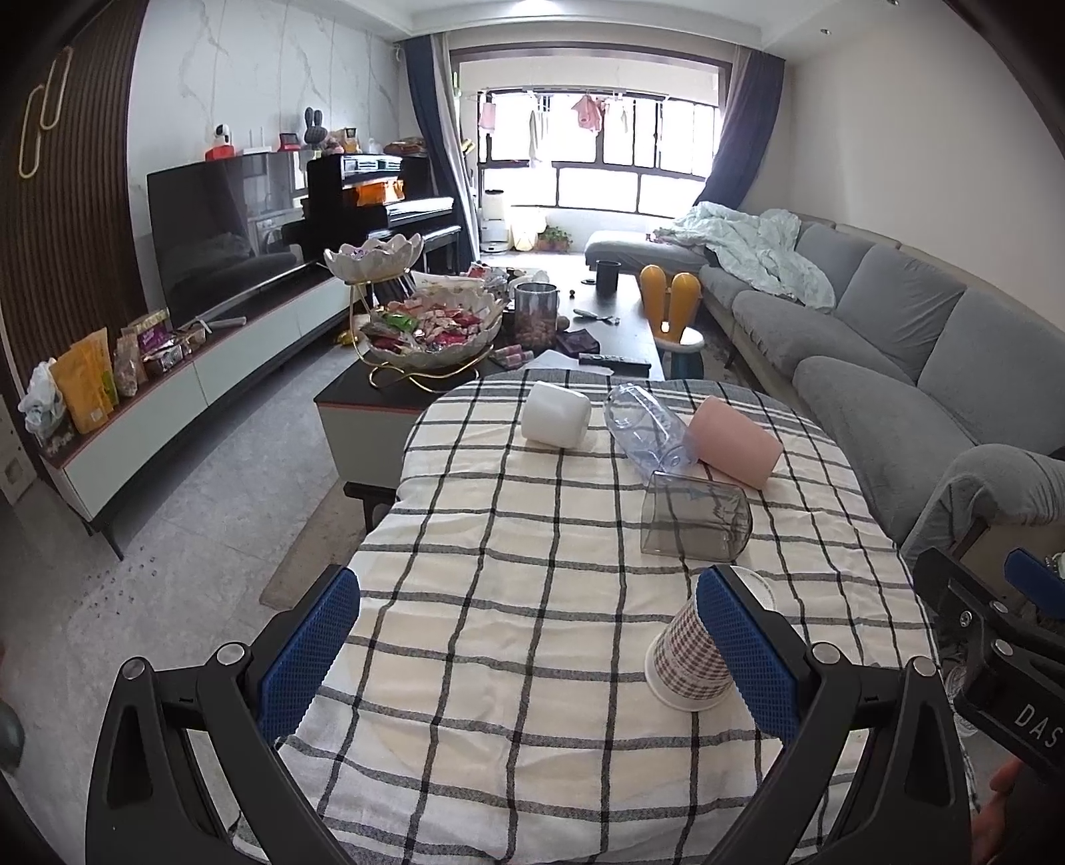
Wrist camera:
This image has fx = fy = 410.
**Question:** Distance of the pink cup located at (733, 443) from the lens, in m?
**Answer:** 0.406 m.

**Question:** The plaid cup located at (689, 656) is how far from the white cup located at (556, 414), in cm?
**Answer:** 28.9 cm.

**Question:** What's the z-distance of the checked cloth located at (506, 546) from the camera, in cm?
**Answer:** 35.7 cm.

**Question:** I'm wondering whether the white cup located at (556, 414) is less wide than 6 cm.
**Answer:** Nope.

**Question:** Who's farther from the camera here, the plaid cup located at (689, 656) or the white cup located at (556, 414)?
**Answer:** The white cup.

